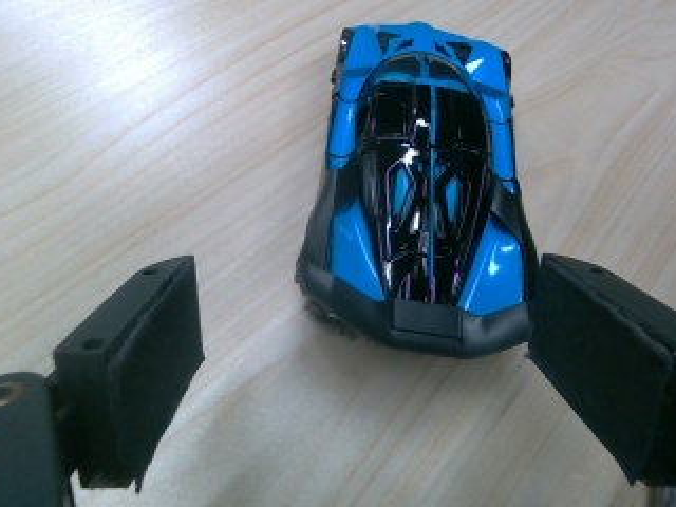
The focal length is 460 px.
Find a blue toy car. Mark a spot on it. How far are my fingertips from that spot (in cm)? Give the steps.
Where the fingertips would meet: pixel (360, 283), depth ≈ 11.4 cm
Blue toy car: pixel (419, 260), depth ≈ 12.5 cm
Forward = object depth − fingertip depth = 12.5 − 11.4 = 1.1 cm
Right of the fingertips ≈ 1.7 cm
Down from the fingertips ≈ -0.5 cm
Straight-line distance = √(forward² + right² + down²) = √(1.1² + 1.7² + (-0.5)²) = 2.1 cm
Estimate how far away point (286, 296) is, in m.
0.148
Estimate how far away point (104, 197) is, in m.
0.163
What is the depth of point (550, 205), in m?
0.172
